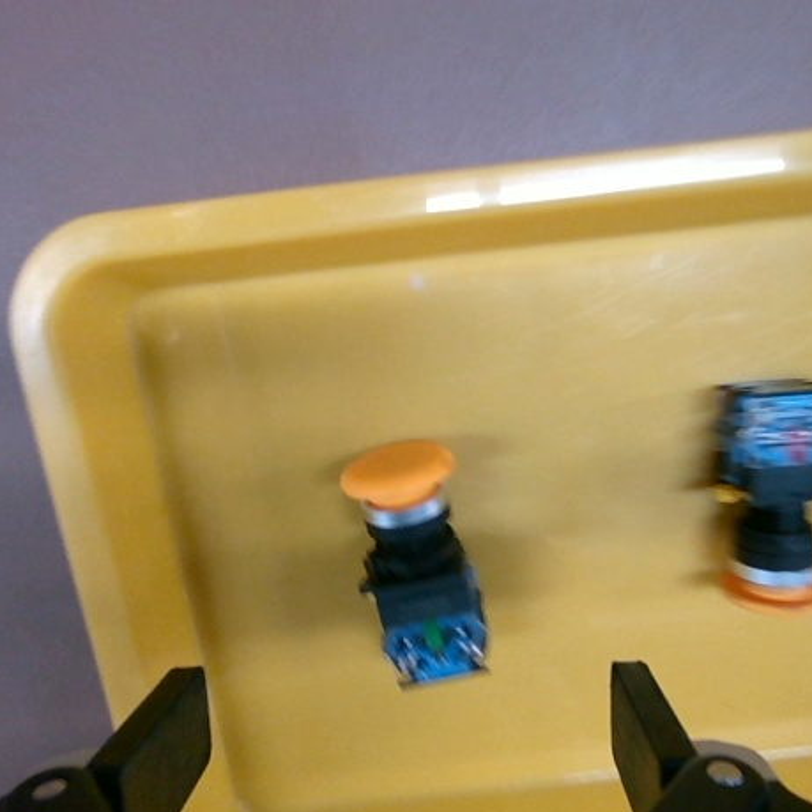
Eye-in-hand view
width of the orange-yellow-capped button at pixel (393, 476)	36 millimeters
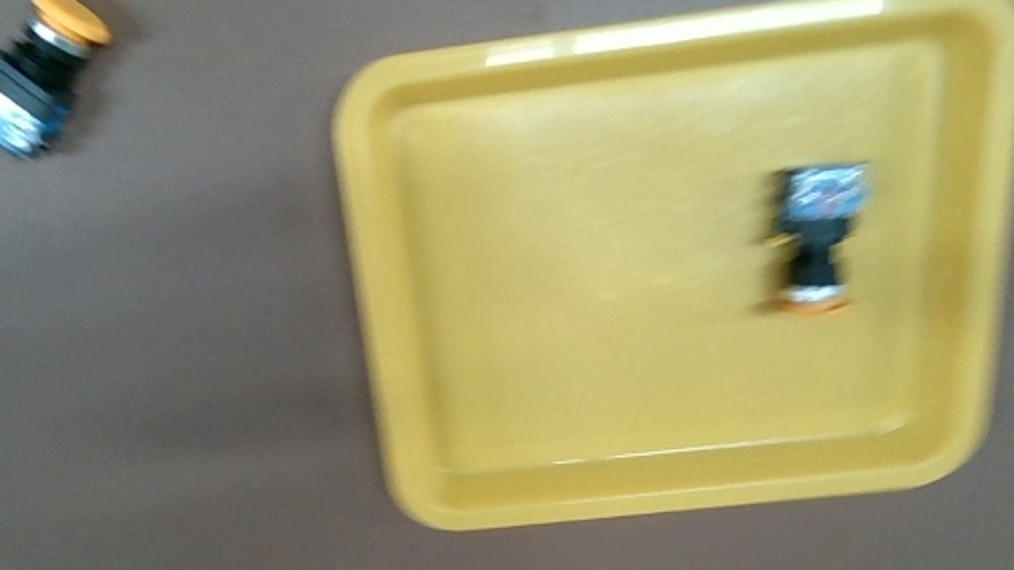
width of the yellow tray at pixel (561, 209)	335 millimeters
